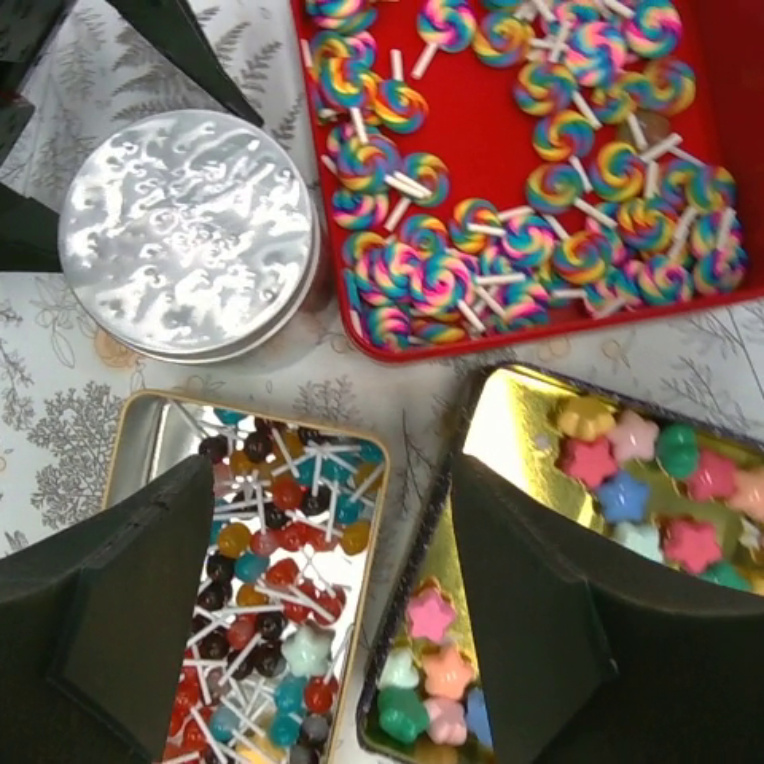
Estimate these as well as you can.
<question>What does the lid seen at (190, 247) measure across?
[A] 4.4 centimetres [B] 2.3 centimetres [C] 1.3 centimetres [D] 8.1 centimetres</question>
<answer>D</answer>
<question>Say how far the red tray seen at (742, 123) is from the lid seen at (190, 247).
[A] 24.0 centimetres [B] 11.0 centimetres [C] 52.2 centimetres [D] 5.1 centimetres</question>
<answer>A</answer>
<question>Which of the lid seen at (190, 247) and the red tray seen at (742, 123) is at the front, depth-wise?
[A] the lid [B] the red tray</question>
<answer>A</answer>
